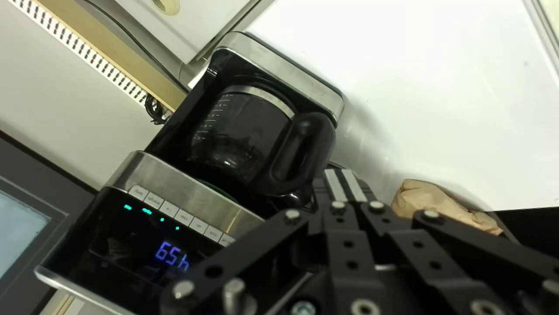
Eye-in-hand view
closer to camera: the point at 498,134 or the point at 61,41? The point at 498,134
Between the point at 360,251 and the point at 47,105, which is nearer the lens? The point at 360,251
From the camera, how far is the point at 151,208? 291 mm
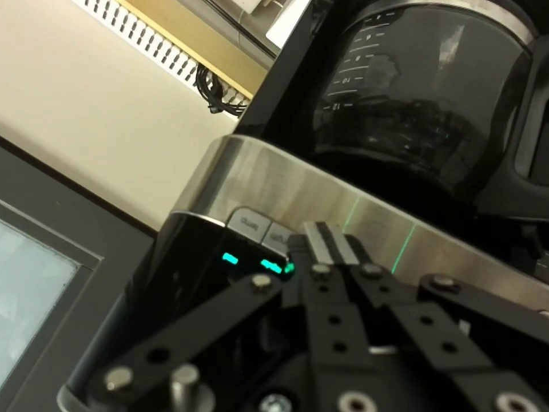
closer to camera: the point at 200,135 or the point at 282,232? The point at 282,232
Between the point at 382,203 and the point at 540,393, which is nearer the lens? The point at 540,393
From the camera, how far is the point at 238,225? 163 mm
